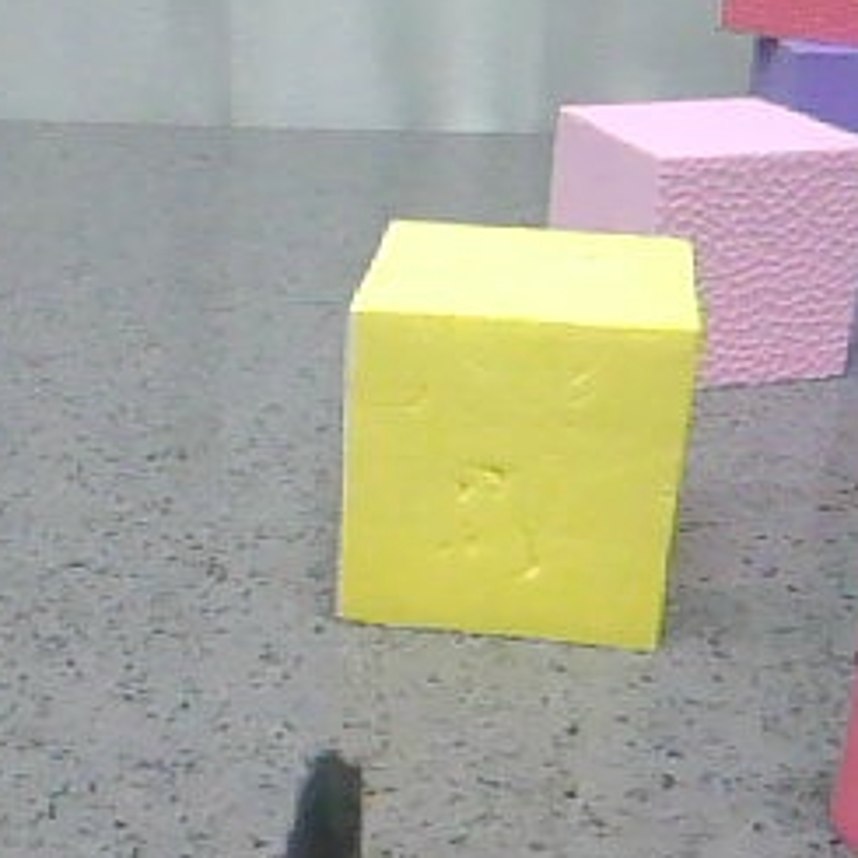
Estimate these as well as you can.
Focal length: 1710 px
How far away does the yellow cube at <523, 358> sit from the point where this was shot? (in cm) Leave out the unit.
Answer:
29.6
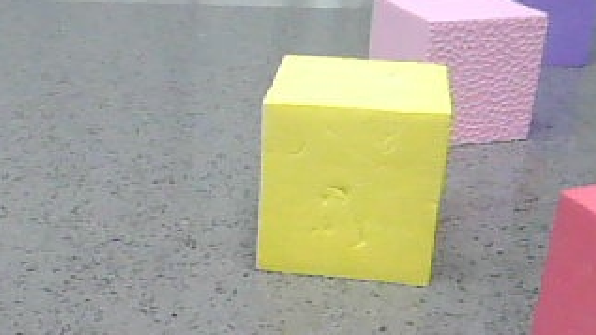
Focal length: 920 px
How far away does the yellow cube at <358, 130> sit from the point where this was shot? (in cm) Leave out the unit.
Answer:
29.6
